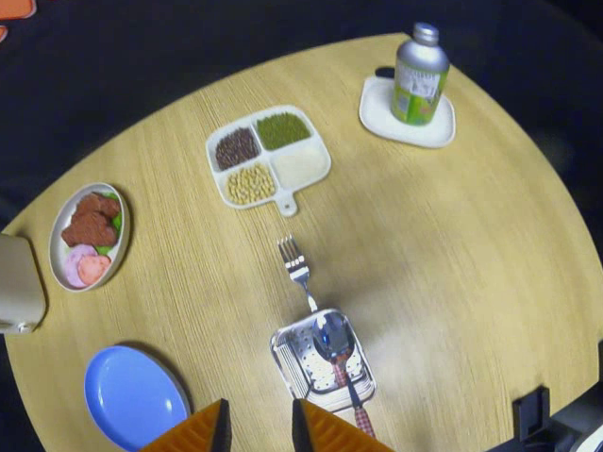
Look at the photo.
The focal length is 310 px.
**Question:** How far does the point at x=206, y=445 lie from the point of view of this shot?
**Answer:** 7.8 cm

**Question:** The point at x=239, y=442 is how far from the camera?
**Answer:** 29.2 cm

**Question:** I want the one farther from the camera, the point at x=421, y=92 or the point at x=51, y=245.
**Answer:** The point at x=51, y=245

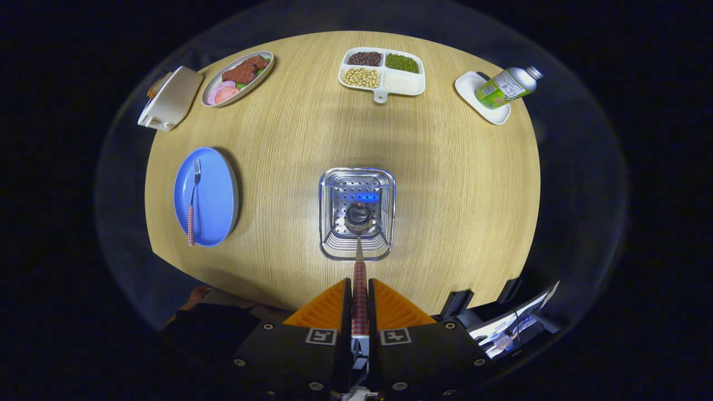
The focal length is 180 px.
**Question:** How far does the small white dish at x=473, y=89 lie from the point of view of this shot?
**Answer:** 23.7 cm

**Question:** The point at x=474, y=203 is how far from the camera?
**Answer:** 26.7 cm

